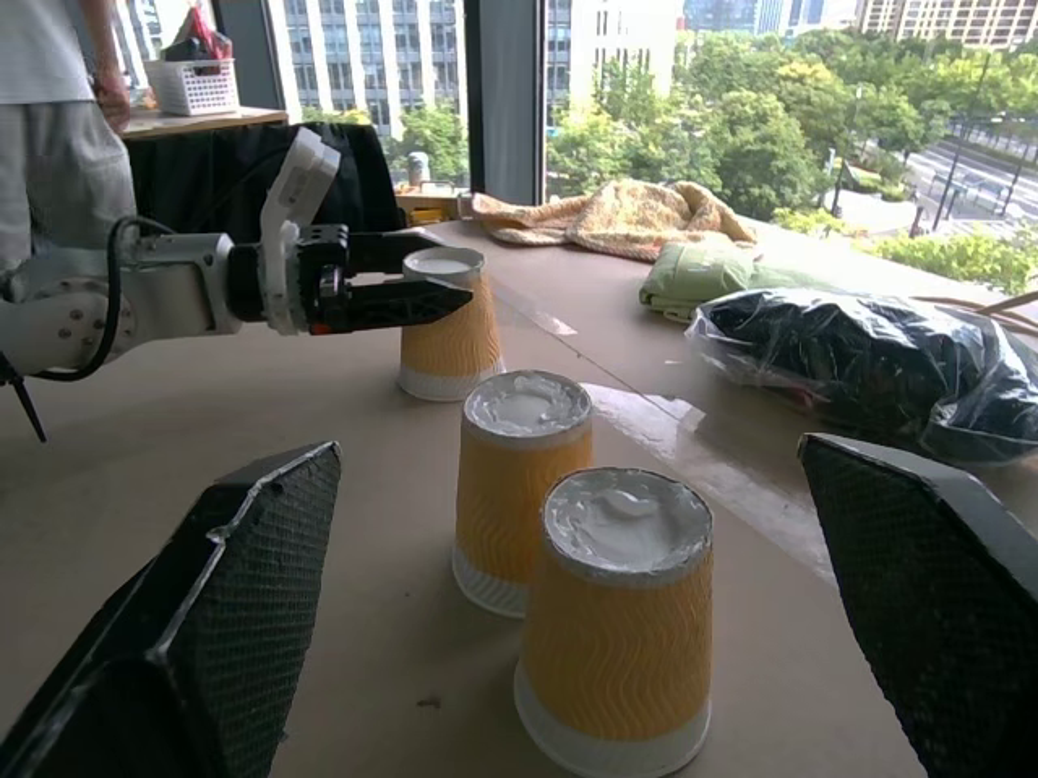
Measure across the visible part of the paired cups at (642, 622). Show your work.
True size: about 5.9 cm
Edge pixels: (525, 620), (710, 624)
Size in pixels = sqrt((710 - 525)^2 + (624 - 620)^2) = 185 px
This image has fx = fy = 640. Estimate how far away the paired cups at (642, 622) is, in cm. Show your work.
Depth = focal length * true size / size in pixels = 640 * 5.9 / 185 = 20.4 cm
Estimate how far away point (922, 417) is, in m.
0.340
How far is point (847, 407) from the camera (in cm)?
36.4
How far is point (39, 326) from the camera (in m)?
0.344
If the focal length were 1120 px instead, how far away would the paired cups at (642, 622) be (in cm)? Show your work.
Depth = focal length * true size / size in pixels = 1120 * 5.9 / 185 = 35.7 cm
